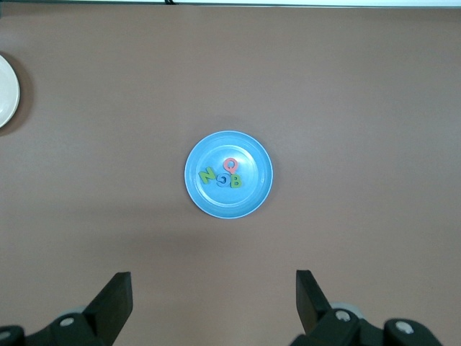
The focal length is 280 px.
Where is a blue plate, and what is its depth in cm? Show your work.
Location: (209, 198)
Endpoints: (184, 174), (273, 174)
Size in the image = 273 - 184 = 89 px
Actual size ≈ 20.1 cm
Depth = focal length × actual size / size in the image = 280 × 20.1 / 89 = 63.2 cm
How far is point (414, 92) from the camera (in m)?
0.646
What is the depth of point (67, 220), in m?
0.648
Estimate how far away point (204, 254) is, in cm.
65.3
